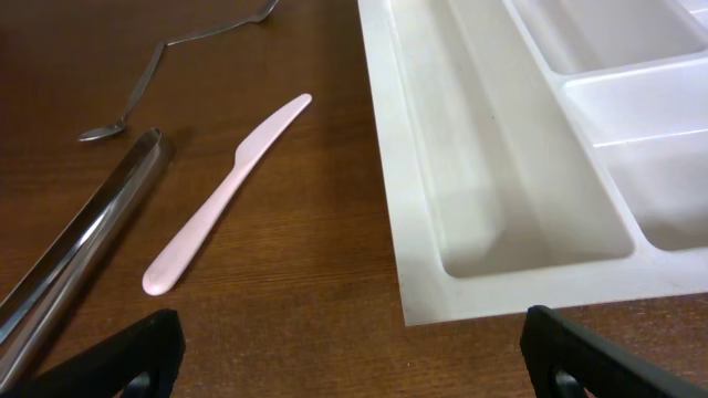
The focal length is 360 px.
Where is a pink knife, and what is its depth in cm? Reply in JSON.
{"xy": [160, 276], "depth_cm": 21.4}
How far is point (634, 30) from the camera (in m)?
0.224
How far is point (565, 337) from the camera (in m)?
0.077
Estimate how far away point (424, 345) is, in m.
0.177
